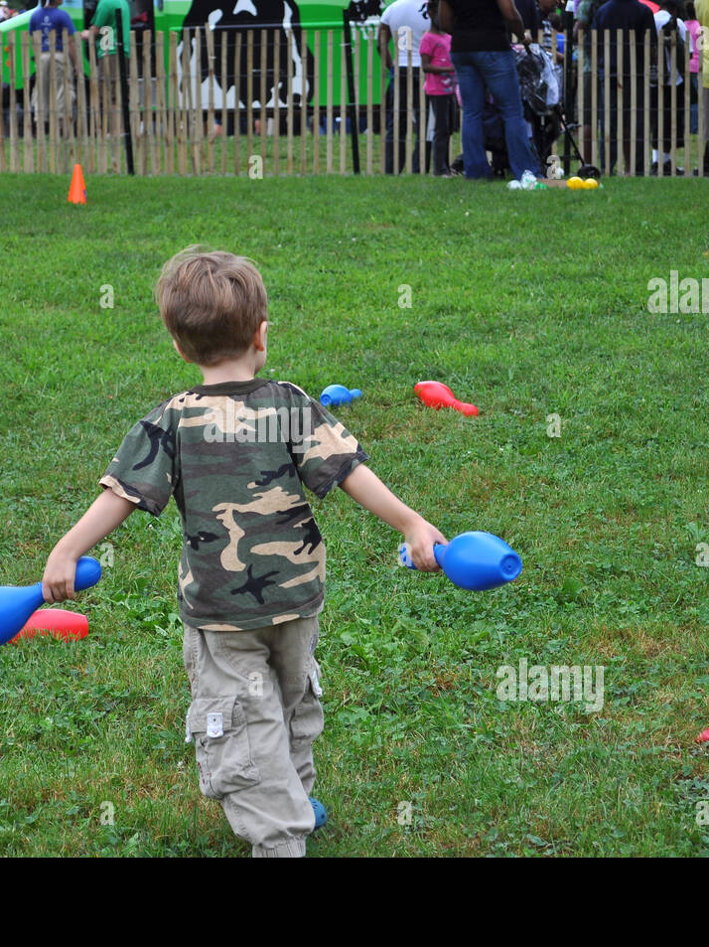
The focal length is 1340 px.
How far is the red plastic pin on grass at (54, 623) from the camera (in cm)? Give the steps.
Endpoints: (15, 636), (88, 634)
True span ≈ 25.9 cm
Span in pixels = sqrt((88 - 15)^2 + (636 - 634)^2) = 73 px
Depth = focal length * true span / span in pixels = 1340 * 25.9 / 73 = 475.4 cm
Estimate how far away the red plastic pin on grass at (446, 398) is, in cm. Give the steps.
Endpoints: (414, 391), (478, 409)
True span ≈ 34.9 cm
Span in pixels = sqrt((478 - 414)^2 + (409 - 391)^2) = 66 px
Depth = focal length * true span / span in pixels = 1340 * 34.9 / 66 = 708.6 cm
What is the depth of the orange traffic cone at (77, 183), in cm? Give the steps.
Endpoints: (77, 163), (77, 204)
True span ≈ 38.9 cm
Span in pixels = 204 - 163 = 41 px
Depth = focal length * true span / span in pixels = 1340 * 38.9 / 41 = 1271.4 cm
